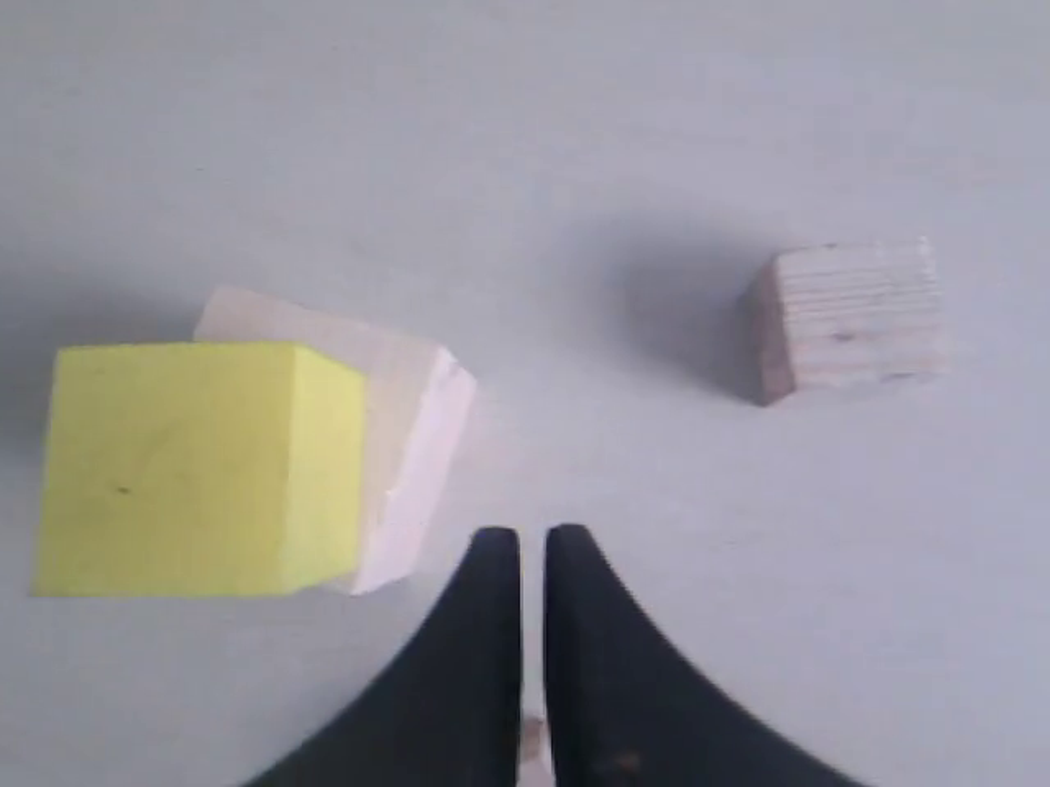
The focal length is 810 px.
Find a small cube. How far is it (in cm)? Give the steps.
Location: (847, 315)
Endpoints: (836, 245), (859, 386)
Size in the image = √((859 − 836)² + (386 − 245)²) = 143 px
Real size ≈ 4.9 cm
Depth = focal length × real size / size in the image = 810 × 4.9 / 143 = 27.8 cm
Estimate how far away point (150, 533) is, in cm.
18.7
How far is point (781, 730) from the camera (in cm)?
29.8
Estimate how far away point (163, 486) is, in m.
0.189
